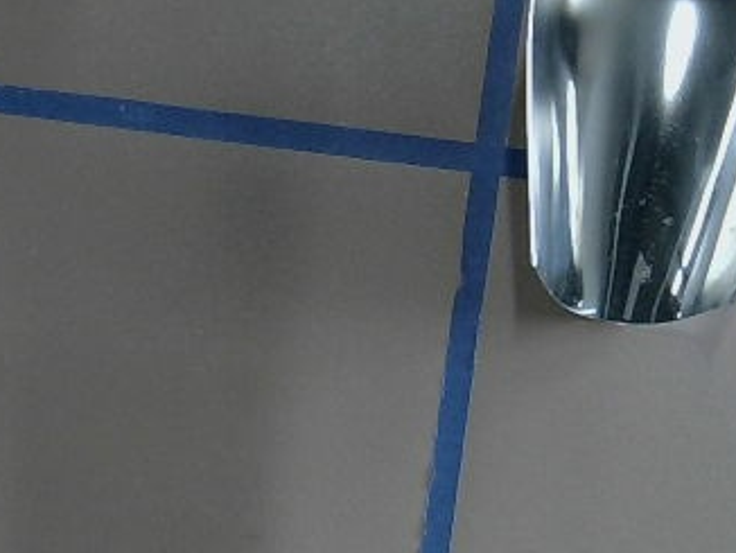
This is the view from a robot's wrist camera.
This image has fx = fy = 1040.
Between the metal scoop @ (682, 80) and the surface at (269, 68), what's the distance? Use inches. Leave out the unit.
5.4

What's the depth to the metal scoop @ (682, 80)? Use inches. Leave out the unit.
13.1

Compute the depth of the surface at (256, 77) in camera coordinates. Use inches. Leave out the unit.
14.4

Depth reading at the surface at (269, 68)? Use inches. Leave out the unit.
14.4

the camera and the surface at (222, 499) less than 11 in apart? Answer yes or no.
No

